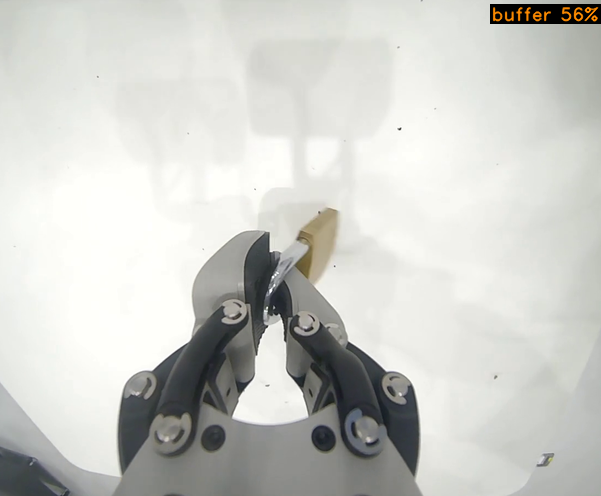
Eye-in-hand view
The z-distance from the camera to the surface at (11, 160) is 0.152 m.
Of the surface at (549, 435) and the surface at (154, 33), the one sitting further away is the surface at (549, 435).
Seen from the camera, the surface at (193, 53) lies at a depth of 0.129 m.
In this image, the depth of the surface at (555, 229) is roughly 0.160 m.
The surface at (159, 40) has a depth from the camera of 0.126 m.
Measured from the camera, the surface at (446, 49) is 0.127 m away.
